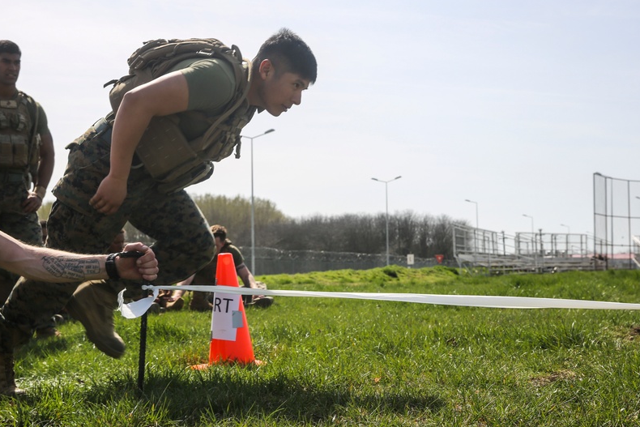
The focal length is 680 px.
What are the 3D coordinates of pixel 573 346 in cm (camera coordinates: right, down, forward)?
(164, 86, 443)

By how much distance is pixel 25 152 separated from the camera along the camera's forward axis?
6488 mm

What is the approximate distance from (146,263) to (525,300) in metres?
1.96

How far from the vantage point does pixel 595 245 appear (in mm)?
26426

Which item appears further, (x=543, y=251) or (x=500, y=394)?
(x=543, y=251)

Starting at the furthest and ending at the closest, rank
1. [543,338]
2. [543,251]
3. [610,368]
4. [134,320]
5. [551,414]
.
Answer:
[543,251] > [134,320] > [543,338] > [610,368] > [551,414]

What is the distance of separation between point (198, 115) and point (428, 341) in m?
2.27

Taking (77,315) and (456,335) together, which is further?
(456,335)

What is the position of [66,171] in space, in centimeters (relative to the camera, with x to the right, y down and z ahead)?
(-143, -24, 383)

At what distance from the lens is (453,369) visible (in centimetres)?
370

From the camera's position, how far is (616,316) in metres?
5.43

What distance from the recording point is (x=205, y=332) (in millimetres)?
6060

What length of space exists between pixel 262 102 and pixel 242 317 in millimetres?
1552

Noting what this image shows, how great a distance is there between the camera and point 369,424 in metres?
2.72

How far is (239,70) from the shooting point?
12.0 feet

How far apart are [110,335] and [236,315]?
98 cm

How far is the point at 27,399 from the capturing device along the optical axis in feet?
10.8

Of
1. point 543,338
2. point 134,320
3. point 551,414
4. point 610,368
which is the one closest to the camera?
point 551,414

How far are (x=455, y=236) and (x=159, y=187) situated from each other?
30.0m

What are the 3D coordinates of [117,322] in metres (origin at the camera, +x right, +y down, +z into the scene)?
(-1.94, 1.05, 6.51)

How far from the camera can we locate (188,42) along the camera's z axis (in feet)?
12.1

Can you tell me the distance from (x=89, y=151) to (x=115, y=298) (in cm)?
83

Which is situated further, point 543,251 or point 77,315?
point 543,251
